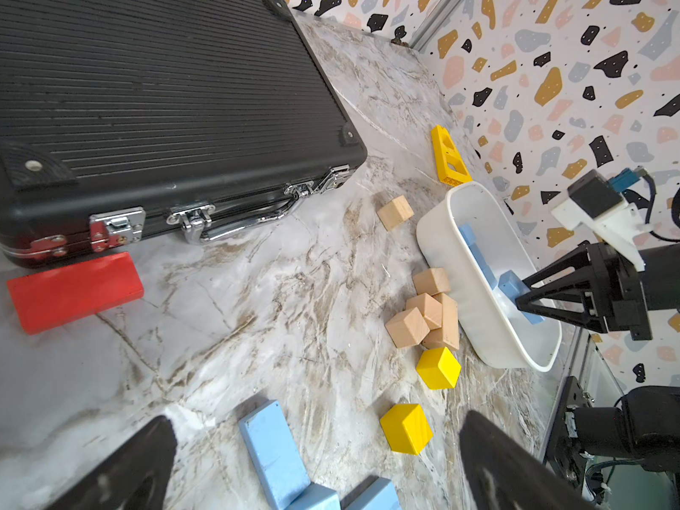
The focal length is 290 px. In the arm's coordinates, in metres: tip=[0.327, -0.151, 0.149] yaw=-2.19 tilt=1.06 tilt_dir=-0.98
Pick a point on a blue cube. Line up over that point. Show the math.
Blue cube: pixel (264, 427)
Where the gripper would land: (213, 427)
Error right in the picture ≈ 0.032 m
Error up in the picture ≈ 0.000 m
Picture right, in the arm's axes = (cos(yaw), sin(yaw)) = (cos(-2.19), sin(-2.19)) = (-0.580, -0.814)
Picture up, in the arm's axes = (-sin(yaw), cos(yaw)) = (0.814, -0.580)
Move = error right · picture right + error up · picture up = 0.032 · (-0.580, -0.814) + 0.000 · (0.814, -0.580) = (-0.019, -0.026) m
New position = tip + move = (0.327, -0.151) + (-0.019, -0.026) = (0.308, -0.177) m
Length of the move = √((-0.019)² + (-0.026)²) = 0.032 m
Lined up to begin with (within 0.02 m)? 0.032 ≥ 0.02, so no
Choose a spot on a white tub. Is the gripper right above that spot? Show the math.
White tub: pixel (510, 342)
Where the gripper would land: (213, 427)
Error right in the picture ≈ 0.321 m
Error up in the picture ≈ 0.082 m
Picture right, in the arm's axes = (cos(yaw), sin(yaw)) = (cos(-2.19), sin(-2.19)) = (-0.580, -0.814)
Picture up, in the arm's axes = (-sin(yaw), cos(yaw)) = (0.814, -0.580)
Move = error right · picture right + error up · picture up = 0.321 · (-0.580, -0.814) + 0.082 · (0.814, -0.580) = (-0.119, -0.309) m
New position = tip + move = (0.327, -0.151) + (-0.119, -0.309) = (0.208, -0.460) m
Length of the move = √((-0.119)² + (-0.309)²) = 0.331 m
Lined up (within 0.02 m)? 0.331 ≥ 0.02, so no
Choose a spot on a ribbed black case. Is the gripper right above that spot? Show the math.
Ribbed black case: pixel (167, 105)
Where the gripper would land: (213, 427)
Error right in the picture ≈ -0.078 m
Error up in the picture ≈ 0.182 m
Picture right, in the arm's axes = (cos(yaw), sin(yaw)) = (cos(-2.19), sin(-2.19)) = (-0.580, -0.814)
Picture up, in the arm's axes = (-sin(yaw), cos(yaw)) = (0.814, -0.580)
Move = error right · picture right + error up · picture up = -0.078 · (-0.580, -0.814) + 0.182 · (0.814, -0.580) = (0.193, -0.042) m
New position = tip + move = (0.327, -0.151) + (0.193, -0.042) = (0.520, -0.193) m
Length of the move = √(0.193² + (-0.042)²) = 0.198 m
Lined up (within 0.02 m)? 0.198 ≥ 0.02, so no
